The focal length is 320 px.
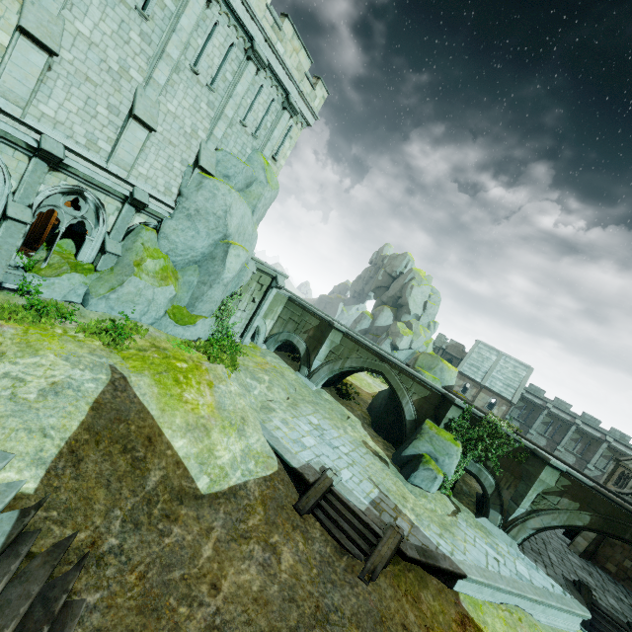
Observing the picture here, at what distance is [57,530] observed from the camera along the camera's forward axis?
6.57 meters

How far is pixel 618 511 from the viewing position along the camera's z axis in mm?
15180

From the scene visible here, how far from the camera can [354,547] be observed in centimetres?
1113

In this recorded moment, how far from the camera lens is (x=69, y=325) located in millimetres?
11789

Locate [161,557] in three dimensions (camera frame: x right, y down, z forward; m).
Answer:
(-3.73, 5.82, 7.62)

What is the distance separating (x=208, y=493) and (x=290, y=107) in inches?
738

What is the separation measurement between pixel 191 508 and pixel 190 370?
210 inches

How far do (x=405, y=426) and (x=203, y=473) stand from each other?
13.7 metres

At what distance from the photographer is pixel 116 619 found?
244 inches

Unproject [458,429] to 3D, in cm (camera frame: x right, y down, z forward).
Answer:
(837, 663, 1853)

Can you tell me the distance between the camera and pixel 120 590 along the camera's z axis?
662 centimetres

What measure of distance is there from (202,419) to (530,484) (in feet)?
55.5

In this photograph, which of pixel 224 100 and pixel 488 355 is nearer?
pixel 224 100

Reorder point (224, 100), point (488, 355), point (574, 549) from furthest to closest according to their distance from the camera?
point (488, 355) > point (574, 549) > point (224, 100)

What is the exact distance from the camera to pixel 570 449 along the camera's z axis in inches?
1750

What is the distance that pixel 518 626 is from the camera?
12203mm

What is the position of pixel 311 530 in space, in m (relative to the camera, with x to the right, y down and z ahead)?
(-0.16, 7.49, 11.02)

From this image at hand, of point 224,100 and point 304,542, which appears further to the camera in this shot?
point 224,100

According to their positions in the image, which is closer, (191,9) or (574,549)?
(191,9)

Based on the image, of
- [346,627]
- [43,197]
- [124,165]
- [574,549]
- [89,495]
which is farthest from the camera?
[574,549]

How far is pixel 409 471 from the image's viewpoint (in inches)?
675

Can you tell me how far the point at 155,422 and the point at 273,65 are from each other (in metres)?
17.1

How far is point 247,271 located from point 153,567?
13.4m
